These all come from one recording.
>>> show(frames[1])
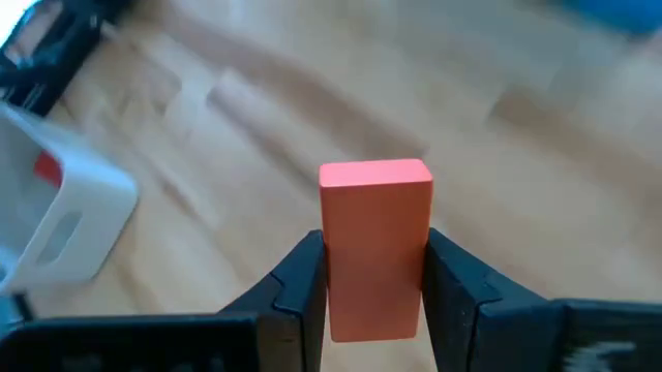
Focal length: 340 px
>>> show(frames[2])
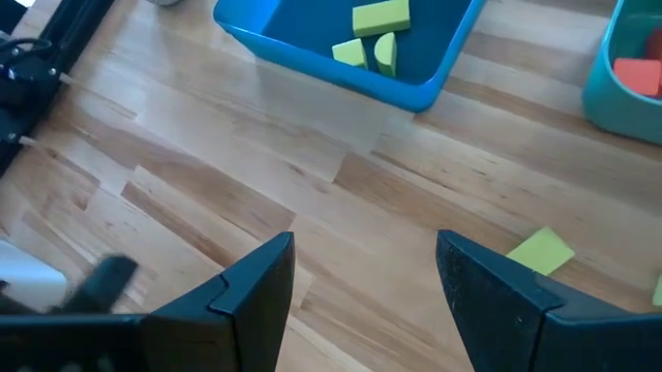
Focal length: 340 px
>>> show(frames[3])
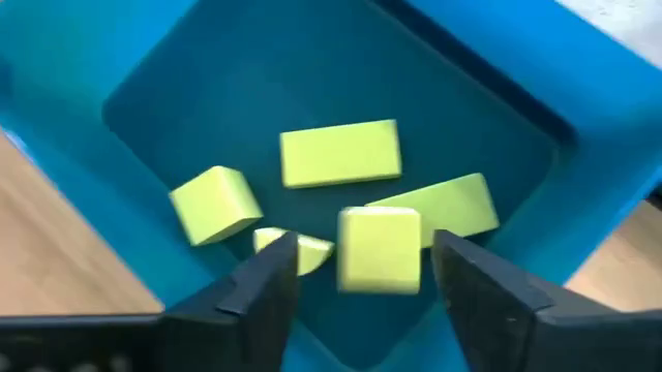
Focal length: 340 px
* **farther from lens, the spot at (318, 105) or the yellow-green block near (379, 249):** the spot at (318, 105)
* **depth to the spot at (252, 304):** 6.3 cm
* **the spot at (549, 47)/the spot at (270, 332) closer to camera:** the spot at (270, 332)
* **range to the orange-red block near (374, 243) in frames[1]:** 9.3 cm
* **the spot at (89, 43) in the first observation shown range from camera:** 43.9 cm
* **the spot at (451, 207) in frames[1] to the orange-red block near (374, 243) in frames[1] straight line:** 17.9 cm
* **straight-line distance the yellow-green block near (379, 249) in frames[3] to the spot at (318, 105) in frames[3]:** 10.0 cm
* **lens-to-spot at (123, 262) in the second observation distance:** 24.6 cm
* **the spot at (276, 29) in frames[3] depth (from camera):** 20.6 cm
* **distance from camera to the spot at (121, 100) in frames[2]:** 46.0 cm
